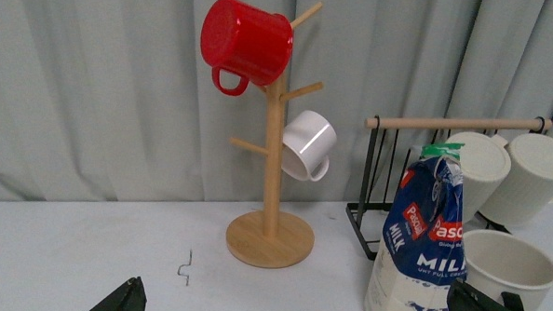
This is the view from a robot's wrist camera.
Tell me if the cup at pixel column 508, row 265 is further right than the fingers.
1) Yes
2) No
1
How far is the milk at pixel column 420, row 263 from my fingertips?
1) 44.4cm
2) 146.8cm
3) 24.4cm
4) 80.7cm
3
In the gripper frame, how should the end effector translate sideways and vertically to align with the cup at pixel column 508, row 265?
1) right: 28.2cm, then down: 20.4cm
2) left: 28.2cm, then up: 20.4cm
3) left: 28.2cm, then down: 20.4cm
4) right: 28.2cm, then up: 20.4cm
1
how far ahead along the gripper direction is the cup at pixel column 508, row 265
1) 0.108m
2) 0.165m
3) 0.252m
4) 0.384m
3
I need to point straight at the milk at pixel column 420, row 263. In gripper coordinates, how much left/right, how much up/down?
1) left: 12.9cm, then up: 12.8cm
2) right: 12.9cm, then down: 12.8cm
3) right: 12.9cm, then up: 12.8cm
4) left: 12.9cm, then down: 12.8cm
2
